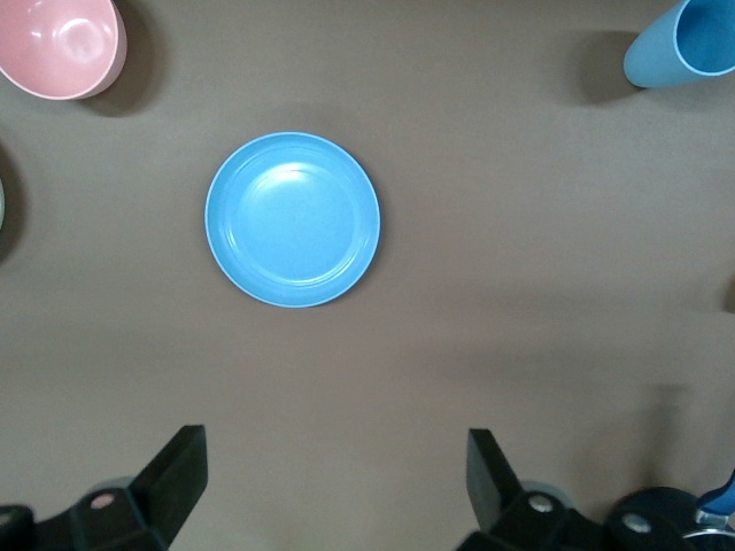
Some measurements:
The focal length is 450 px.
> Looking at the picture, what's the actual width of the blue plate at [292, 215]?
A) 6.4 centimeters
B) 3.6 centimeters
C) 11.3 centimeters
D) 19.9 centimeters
D
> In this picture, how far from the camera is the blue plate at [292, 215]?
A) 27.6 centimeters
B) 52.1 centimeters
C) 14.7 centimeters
B
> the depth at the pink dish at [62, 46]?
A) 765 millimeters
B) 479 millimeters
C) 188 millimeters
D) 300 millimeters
B
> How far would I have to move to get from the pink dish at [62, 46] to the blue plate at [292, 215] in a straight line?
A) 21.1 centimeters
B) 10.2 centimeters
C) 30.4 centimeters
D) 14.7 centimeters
C
